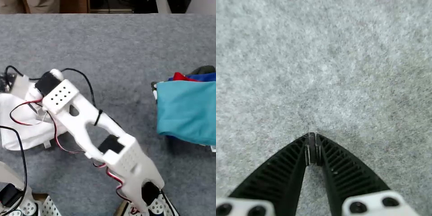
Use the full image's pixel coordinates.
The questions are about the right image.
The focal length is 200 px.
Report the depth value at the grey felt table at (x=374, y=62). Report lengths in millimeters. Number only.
124
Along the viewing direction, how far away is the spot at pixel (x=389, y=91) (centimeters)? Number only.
12.8
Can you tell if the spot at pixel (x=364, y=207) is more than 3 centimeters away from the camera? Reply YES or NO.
YES
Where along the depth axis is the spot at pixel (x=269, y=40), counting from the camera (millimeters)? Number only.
117
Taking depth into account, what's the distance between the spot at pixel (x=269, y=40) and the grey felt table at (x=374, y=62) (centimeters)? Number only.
6.3
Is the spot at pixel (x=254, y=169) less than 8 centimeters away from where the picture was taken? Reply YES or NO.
NO
